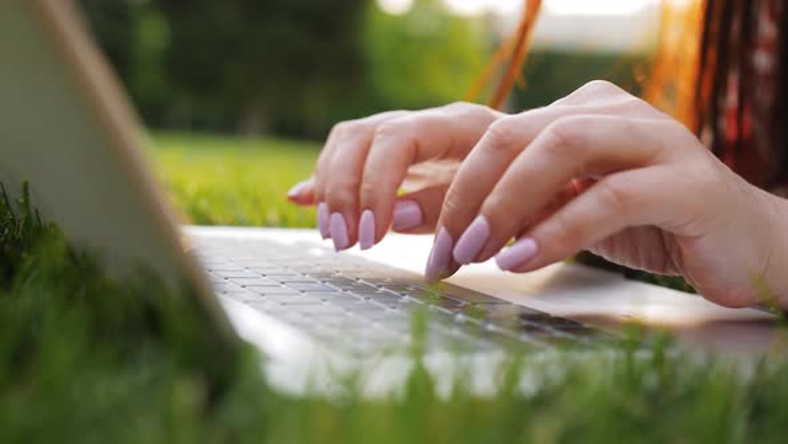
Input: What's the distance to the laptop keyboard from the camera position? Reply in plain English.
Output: 0.442 meters or so.
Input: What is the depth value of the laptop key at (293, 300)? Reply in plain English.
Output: Looks like 0.438 meters.
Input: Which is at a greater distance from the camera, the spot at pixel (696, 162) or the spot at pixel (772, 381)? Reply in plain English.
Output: My answer is the spot at pixel (696, 162).
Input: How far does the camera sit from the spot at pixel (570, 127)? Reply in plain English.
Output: Somewhere near 0.437 meters.
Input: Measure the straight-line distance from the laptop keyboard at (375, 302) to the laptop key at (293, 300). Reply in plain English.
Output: It comes to 0.026 meters.
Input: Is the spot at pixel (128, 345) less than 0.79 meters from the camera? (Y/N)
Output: Y.
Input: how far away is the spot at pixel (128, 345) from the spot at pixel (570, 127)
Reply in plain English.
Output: I get 0.156 meters.
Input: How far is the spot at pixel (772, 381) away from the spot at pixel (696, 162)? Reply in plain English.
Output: I'd say 0.095 meters.
